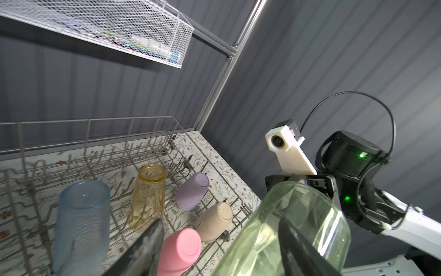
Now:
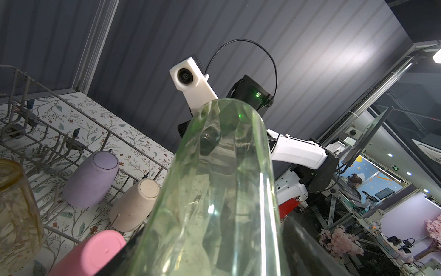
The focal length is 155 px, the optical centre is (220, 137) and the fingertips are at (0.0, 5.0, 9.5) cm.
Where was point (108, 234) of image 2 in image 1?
[193, 232]
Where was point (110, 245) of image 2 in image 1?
[193, 241]
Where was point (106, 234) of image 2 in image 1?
[191, 231]
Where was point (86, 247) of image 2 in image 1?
[180, 234]
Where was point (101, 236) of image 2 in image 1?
[188, 231]
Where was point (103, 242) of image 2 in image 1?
[189, 237]
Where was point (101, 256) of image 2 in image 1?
[187, 247]
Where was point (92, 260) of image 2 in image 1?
[182, 245]
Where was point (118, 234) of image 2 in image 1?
[198, 236]
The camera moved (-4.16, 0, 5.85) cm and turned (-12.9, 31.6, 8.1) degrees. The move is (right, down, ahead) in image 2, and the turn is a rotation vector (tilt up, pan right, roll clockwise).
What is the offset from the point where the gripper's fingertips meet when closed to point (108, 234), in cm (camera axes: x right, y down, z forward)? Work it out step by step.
Match in image 1: (193, 232)
Lens distortion: small
Corrected for the turn = (193, 232) rotated by (12.9, -31.6, -8.1) degrees = (110, 215)
Disparity in y = 215 - 234 = -19 px
Pixels from centre = 215 - 137 = 78 px
Depth = (focal length * move down - pixels from centre * move ahead) / disparity = (155 * 0 - 78 * 5.85) / (-19) = (0 - 456.3) / (-19) = -456.3 / (-19) = 24.0 cm
Right of the camera ≈ -17.4 cm
Down from the camera ≈ 14.1 cm
From the fingertips = (right, down, depth) - fingertips = (-17.4, 14.1, 24.0) - (0.0, 5.0, 9.5) = (-17.4, 9.1, 14.5) cm
Between the fingers? no
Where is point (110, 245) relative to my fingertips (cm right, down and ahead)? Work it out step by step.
Match in image 1: (193, 241)
Lens distortion: small
Corrected for the turn = (193, 241) rotated by (12.9, -31.6, -8.1) degrees = (112, 224)
Disparity in y = 224 - 245 = -21 px
Pixels from centre = 224 - 137 = 87 px
Depth = (focal length * move down - pixels from centre * move ahead) / disparity = (155 * 0 - 87 * 5.85) / (-21) = (0 - 508.95) / (-21) = -508.95 / (-21) = 24.2 cm
Right of the camera ≈ -17.2 cm
Down from the camera ≈ 15.8 cm
From the fingertips = (right, down, depth) - fingertips = (-17.2, 15.8, 24.2) - (0.0, 5.0, 9.5) = (-17.2, 10.8, 14.7) cm
Between the fingers? no
